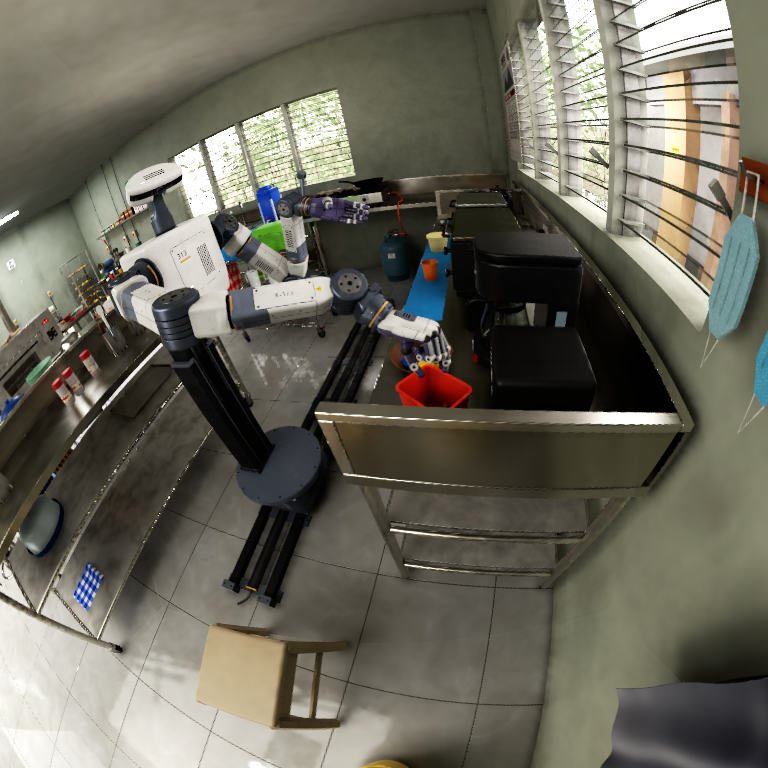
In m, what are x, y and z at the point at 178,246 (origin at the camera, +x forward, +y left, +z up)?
(0.738, 0.571, 0.382)

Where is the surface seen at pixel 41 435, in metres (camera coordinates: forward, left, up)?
(0.969, 1.672, -0.251)

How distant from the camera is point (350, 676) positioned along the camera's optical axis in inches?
36.17

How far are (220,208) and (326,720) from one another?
16.502ft

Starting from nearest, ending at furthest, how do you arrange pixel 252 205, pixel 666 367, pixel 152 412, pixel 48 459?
pixel 666 367
pixel 48 459
pixel 152 412
pixel 252 205

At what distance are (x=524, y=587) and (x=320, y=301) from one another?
1305mm

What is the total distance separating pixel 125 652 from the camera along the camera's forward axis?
0.920 metres

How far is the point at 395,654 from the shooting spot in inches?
38.37

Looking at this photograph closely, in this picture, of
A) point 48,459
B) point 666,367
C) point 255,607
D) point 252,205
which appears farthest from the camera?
point 252,205

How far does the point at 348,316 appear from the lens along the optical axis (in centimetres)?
298.5

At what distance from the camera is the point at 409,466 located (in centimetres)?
58.2

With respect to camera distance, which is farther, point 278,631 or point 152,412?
point 152,412

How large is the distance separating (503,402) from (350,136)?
11.515 feet

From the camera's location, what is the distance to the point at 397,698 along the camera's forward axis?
830 mm

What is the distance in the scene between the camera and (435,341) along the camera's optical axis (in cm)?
57.5

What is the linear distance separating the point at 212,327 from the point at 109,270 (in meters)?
6.512

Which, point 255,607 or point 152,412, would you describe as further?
point 152,412

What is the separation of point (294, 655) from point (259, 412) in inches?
66.52

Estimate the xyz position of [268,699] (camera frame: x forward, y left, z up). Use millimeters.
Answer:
(559, 312, -854)

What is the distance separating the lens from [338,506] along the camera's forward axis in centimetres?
154.8

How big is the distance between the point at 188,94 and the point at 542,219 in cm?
428.7

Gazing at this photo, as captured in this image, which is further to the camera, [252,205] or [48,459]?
[252,205]

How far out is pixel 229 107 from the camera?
2.638m
